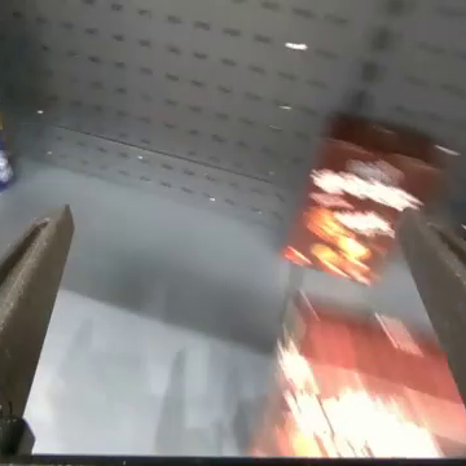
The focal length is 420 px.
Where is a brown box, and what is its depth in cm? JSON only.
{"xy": [374, 175], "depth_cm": 37.4}
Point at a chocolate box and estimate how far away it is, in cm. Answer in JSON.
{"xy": [363, 403], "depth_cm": 21.8}
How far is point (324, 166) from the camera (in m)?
0.382
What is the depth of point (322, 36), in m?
0.374
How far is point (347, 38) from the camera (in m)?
0.369
